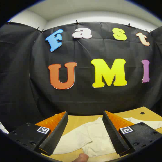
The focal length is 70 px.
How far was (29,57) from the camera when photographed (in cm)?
69.2

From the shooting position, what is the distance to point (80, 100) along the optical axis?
0.66 m

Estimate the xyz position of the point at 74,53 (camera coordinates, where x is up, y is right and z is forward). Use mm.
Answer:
(312, -68, 669)

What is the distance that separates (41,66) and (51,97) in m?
0.41

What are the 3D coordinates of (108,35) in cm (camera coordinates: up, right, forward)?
(58.6, 29.1, 61.6)

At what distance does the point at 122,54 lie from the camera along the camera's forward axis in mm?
588

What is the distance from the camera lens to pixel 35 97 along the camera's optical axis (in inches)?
28.46

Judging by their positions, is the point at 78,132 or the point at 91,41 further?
the point at 91,41

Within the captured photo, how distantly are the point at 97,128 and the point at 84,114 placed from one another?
0.817 ft

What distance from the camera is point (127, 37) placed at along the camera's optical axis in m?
0.57

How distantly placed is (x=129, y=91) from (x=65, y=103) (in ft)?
2.17

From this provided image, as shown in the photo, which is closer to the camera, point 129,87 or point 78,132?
point 78,132

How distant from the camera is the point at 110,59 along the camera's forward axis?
1.977ft

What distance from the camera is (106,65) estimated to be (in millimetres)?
607

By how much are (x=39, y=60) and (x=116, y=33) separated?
966mm

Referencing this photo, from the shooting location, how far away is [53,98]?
69.3 cm

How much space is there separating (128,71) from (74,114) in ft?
2.42

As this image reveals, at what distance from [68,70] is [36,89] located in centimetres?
47.8

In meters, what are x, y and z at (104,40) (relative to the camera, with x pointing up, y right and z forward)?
(0.488, 0.236, 0.619)

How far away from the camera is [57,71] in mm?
689
